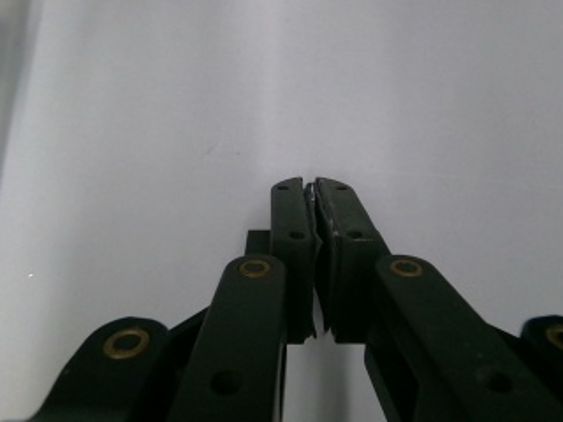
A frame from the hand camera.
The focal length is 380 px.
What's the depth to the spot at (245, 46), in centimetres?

12.6 cm.

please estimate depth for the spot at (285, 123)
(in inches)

4.8 in.

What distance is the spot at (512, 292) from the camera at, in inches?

4.5 in.

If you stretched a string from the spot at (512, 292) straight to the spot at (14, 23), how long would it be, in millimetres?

182 mm.

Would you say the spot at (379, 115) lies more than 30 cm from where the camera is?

Nope.

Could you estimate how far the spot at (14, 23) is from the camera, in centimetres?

12.8 cm.

